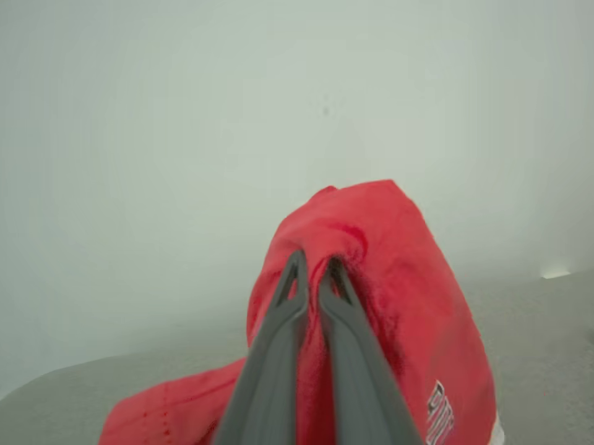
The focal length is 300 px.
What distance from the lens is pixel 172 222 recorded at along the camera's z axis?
556mm

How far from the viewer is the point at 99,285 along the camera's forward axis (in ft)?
1.92

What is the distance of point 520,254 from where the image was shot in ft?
2.21

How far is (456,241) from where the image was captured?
64.1 cm

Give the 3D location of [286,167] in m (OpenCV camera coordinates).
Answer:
(-0.017, -0.097, 0.542)

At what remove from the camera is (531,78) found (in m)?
0.53

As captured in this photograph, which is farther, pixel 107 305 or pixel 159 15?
pixel 107 305

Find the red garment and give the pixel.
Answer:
[399,279]

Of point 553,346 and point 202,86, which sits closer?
point 553,346

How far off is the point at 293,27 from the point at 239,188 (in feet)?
0.88

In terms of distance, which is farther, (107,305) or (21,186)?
(107,305)

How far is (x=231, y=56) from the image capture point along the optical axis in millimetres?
474

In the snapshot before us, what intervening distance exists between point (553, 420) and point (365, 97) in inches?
19.08

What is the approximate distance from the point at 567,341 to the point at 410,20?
0.50 m

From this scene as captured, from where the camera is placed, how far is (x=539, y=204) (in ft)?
2.06

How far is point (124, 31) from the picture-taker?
44.8cm

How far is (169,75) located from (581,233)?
924 millimetres

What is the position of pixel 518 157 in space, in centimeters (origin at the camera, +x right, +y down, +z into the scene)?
(44.0, -13.0, 58.4)
